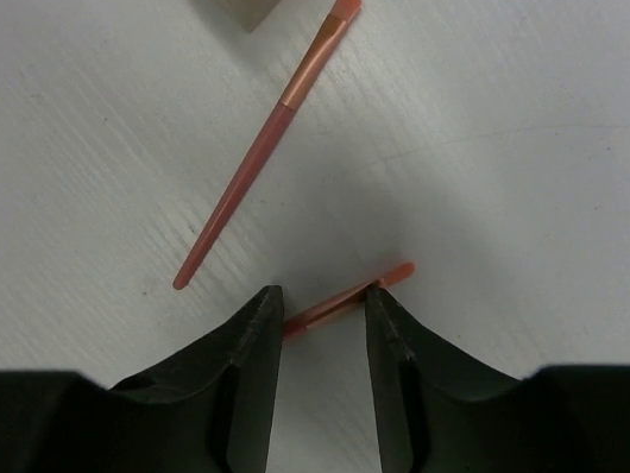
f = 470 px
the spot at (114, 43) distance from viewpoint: 0.136 m
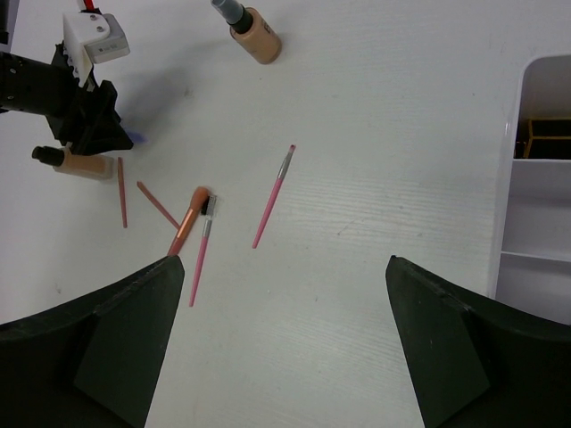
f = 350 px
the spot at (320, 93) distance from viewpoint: 0.369 m
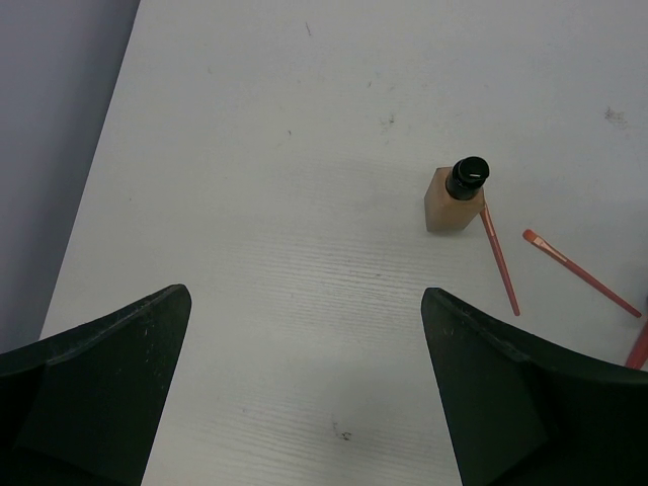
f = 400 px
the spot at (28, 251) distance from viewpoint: 0.375 m
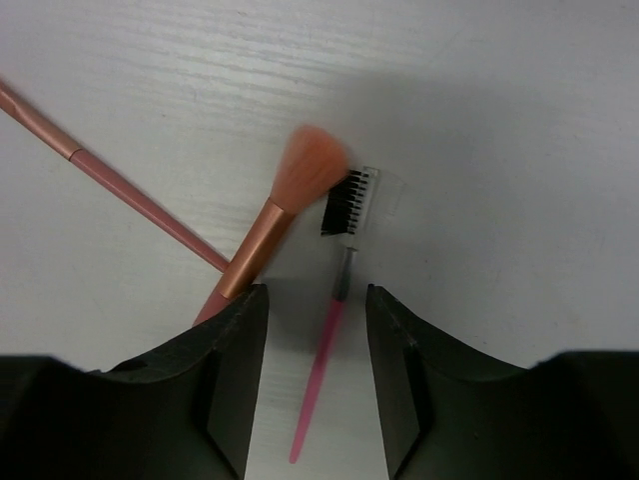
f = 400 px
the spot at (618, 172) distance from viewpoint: 0.132 m
